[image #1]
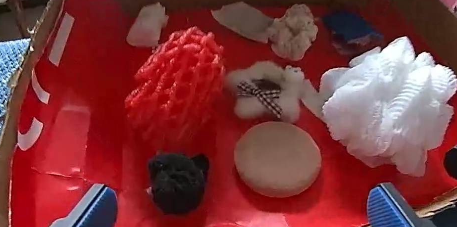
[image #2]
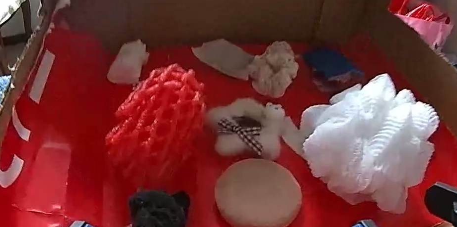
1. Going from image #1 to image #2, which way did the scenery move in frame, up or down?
down
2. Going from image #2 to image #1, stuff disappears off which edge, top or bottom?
top
